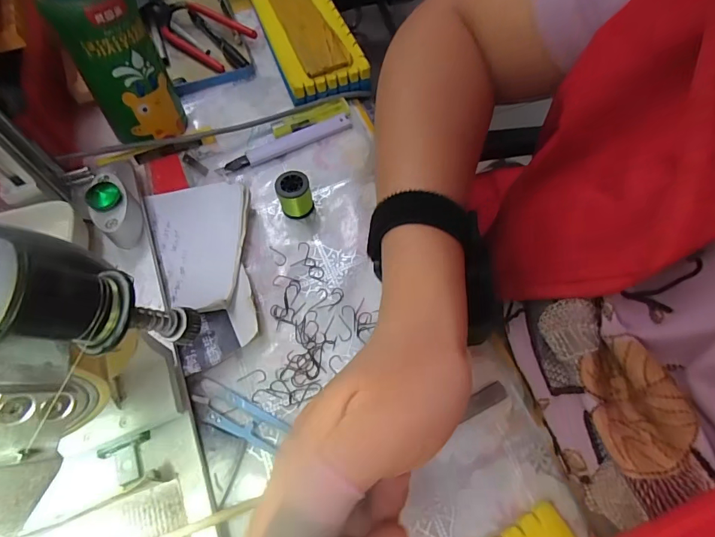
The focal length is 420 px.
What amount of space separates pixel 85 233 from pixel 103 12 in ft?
0.518

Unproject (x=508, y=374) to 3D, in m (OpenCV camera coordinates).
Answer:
(0.104, 0.073, 0.289)

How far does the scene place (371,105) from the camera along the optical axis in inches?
16.35

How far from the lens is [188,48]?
456mm

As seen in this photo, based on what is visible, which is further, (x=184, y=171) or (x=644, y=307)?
(x=184, y=171)

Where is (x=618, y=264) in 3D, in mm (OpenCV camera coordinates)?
(131, -2, 210)

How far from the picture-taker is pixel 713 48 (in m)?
0.163

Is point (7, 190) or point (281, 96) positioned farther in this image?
point (281, 96)

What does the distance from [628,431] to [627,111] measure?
6.11 inches

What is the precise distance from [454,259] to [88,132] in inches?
16.20

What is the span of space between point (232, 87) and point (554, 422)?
1.358 feet

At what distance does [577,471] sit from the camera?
9.42 inches

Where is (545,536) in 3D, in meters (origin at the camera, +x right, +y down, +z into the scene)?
(0.103, 0.146, 0.228)

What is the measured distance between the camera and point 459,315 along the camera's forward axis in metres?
0.184

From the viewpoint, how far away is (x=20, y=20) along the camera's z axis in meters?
0.289

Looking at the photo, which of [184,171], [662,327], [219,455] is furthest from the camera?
[184,171]

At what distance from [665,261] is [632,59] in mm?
95

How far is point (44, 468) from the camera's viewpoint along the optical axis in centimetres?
11.7

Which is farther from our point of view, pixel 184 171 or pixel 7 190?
pixel 184 171

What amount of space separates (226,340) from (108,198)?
0.137 m

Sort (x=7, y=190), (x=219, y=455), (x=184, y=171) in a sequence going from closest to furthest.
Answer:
(x=219, y=455) → (x=7, y=190) → (x=184, y=171)

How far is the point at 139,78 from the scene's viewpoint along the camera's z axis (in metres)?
0.341

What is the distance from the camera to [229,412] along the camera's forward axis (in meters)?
0.279
